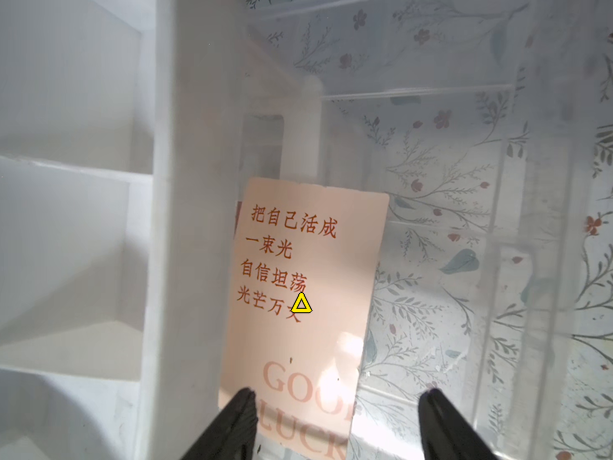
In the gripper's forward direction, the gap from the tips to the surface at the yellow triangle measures 6.2 centimetres.
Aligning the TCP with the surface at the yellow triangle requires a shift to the left.
